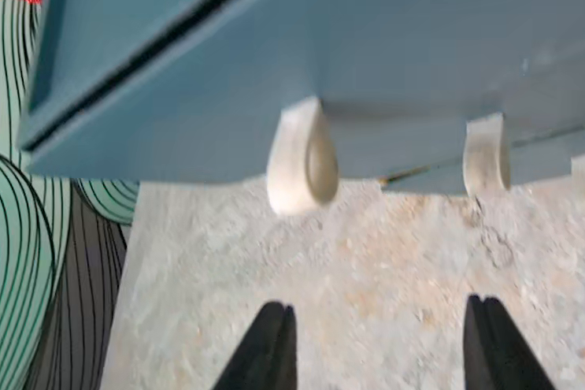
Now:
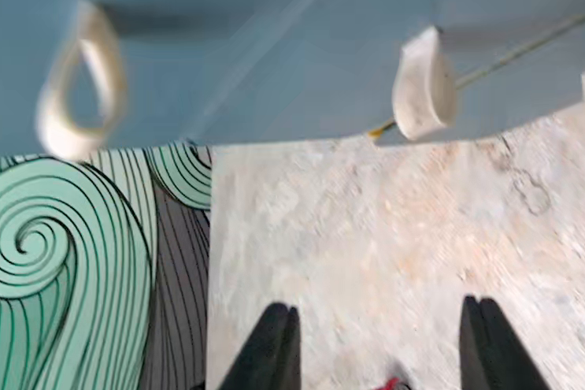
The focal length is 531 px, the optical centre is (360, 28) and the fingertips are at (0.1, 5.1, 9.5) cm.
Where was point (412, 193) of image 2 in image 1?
[377, 235]
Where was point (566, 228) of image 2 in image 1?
[525, 283]
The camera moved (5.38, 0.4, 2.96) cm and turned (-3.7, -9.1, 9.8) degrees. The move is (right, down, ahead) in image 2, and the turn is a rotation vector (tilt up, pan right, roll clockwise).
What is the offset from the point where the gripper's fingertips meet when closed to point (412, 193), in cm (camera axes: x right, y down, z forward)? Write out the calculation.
Match in image 1: (377, 235)
Lens distortion: small
Without the rotation = (377, 235) rotated by (3.7, 9.1, -9.8) degrees = (493, 188)
Parallax in x = 493 - 412 = 81 px
Pixels from centre = 493 - 360 = 133 px
Depth = (focal length * move right - pixels from centre * move ahead) / parallax = (531 * 5.38 - 133 * 2.96) / 81 = (2856.78 - 393.68) / 81 = 2463.1 / 81 = 30.4 cm
Right of the camera ~ 2.9 cm
Down from the camera ~ 8.9 cm
From the fingertips = (right, down, depth) - fingertips = (2.9, 8.9, 30.4) - (0.1, 5.1, 9.5) = (2.8, 3.8, 20.9) cm
If I closed now, would that point be between the fingertips? no
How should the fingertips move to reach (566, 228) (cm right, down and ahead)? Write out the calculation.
Match in image 1: (525, 283)
Lens distortion: small
Without the rotation = (525, 283) rotated by (3.7, 9.1, -9.8) degrees = (658, 218)
Parallax in x = 658 - 566 = 92 px
Pixels from centre = 658 - 360 = 298 px
Depth = (focal length * move right - pixels from centre * move ahead) / parallax = (531 * 5.38 - 298 * 2.96) / 92 = (2856.78 - 882.08) / 92 = 1974.7 / 92 = 21.5 cm
Right of the camera ~ 8.3 cm
Down from the camera ~ 7.6 cm
From the fingertips = (right, down, depth) - fingertips = (8.3, 7.6, 21.5) - (0.1, 5.1, 9.5) = (8.2, 2.5, 12.0) cm
If I closed now, would that point be between the fingertips? no
